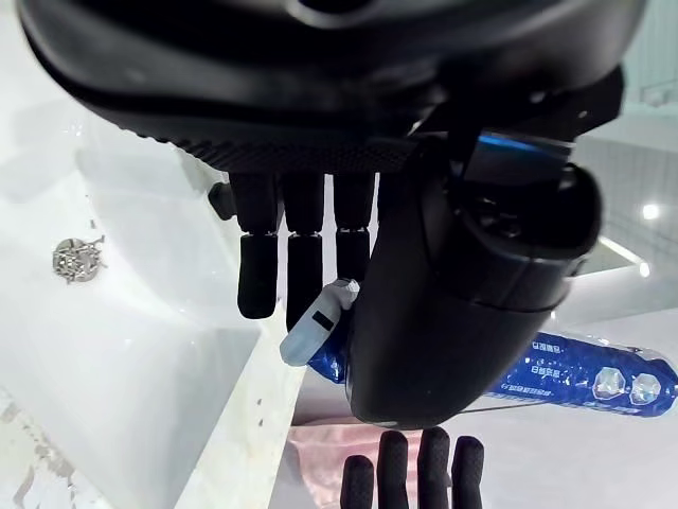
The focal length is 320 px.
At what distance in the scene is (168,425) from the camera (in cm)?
40.2

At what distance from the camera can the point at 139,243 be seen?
47.9 cm

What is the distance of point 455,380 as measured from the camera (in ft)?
0.205

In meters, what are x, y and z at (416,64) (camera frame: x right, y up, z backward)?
(0.008, 0.027, -0.042)

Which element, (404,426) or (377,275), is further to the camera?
(404,426)

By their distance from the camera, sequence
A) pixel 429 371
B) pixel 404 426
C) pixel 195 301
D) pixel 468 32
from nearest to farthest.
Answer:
pixel 468 32 → pixel 429 371 → pixel 404 426 → pixel 195 301

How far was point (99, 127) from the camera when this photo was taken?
1.376ft

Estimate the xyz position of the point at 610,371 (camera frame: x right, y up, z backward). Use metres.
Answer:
(0.107, -0.044, -0.136)

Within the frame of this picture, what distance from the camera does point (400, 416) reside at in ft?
0.259

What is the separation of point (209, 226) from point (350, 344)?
0.467m

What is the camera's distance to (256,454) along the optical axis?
1.485 feet

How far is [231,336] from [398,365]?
0.547 metres

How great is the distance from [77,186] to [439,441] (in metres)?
0.521

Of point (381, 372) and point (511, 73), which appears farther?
point (381, 372)

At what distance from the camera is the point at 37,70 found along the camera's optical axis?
1.020ft

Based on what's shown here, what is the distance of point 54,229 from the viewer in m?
0.390

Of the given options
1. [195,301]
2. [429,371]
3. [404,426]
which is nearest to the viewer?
[429,371]

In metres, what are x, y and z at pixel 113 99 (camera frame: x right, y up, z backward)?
(-0.036, 0.025, -0.048)

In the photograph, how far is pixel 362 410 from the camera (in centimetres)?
8.7

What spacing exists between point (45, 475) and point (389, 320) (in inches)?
12.09

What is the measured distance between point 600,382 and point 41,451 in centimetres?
34.5

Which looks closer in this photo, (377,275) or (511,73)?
(511,73)

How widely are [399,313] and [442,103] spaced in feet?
0.112
